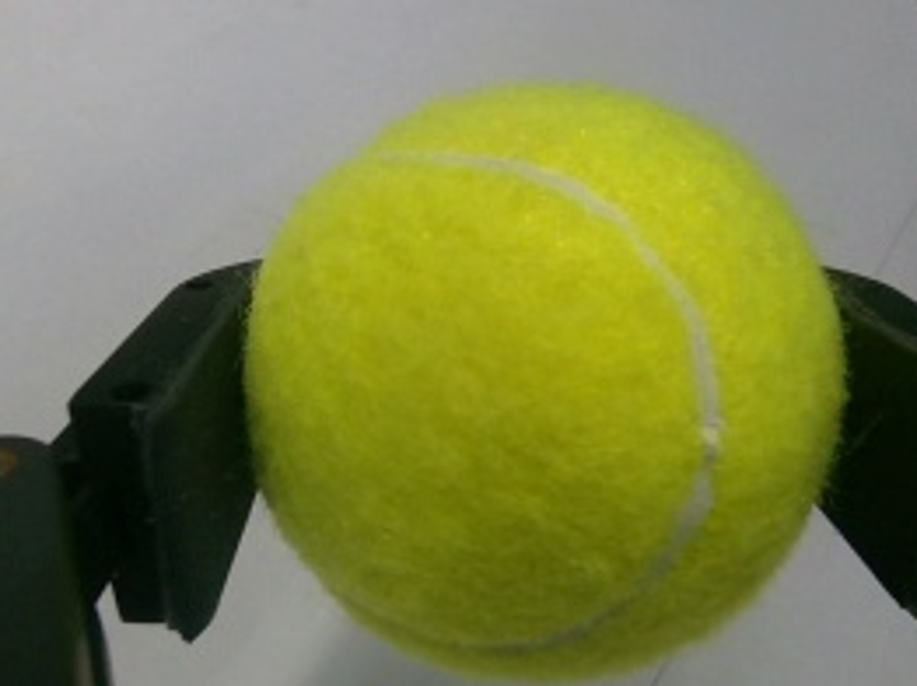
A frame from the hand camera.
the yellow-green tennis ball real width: 6.8 centimeters
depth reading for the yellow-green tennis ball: 7.2 centimeters
